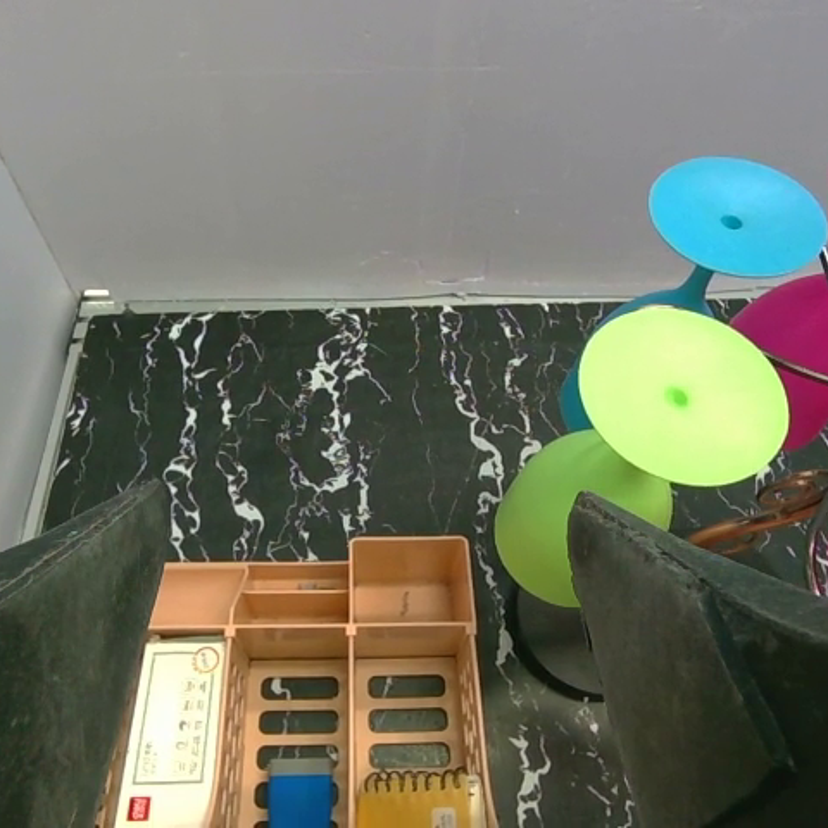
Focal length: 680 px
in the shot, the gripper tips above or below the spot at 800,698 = above
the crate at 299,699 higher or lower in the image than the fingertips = lower
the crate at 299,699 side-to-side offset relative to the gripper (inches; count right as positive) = -2.1
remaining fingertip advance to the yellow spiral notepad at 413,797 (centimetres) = 0.7
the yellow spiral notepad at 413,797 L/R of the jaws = right
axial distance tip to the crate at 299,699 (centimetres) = 8.1
